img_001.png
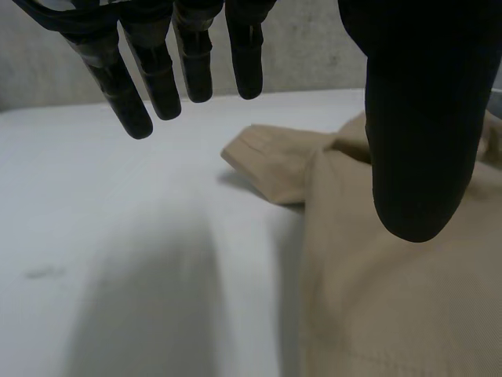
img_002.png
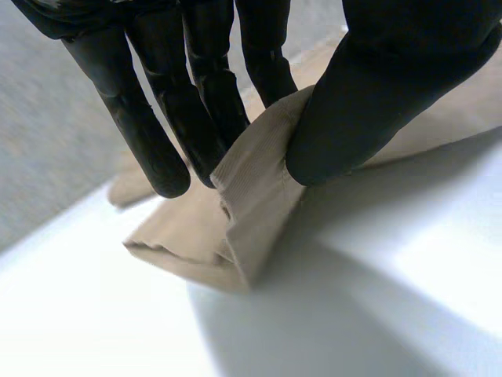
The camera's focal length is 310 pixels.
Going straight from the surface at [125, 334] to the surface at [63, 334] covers 8 cm.
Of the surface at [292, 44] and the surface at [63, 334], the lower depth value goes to the surface at [63, 334].
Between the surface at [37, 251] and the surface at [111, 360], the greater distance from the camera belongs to the surface at [37, 251].
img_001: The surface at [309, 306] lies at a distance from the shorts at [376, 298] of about 4 cm.
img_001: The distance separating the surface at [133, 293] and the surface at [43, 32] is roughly 66 cm.
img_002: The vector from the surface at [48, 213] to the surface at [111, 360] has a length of 54 cm.
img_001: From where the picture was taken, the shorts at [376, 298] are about 19 cm away.
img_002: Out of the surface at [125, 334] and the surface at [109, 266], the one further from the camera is the surface at [109, 266].
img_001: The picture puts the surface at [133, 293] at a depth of 21 cm.
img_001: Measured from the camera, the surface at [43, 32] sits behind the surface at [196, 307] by 42 cm.
